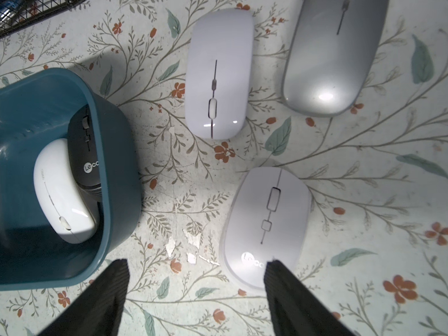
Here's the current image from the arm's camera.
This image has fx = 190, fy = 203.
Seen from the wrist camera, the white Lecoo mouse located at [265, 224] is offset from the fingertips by 50 mm to the right.
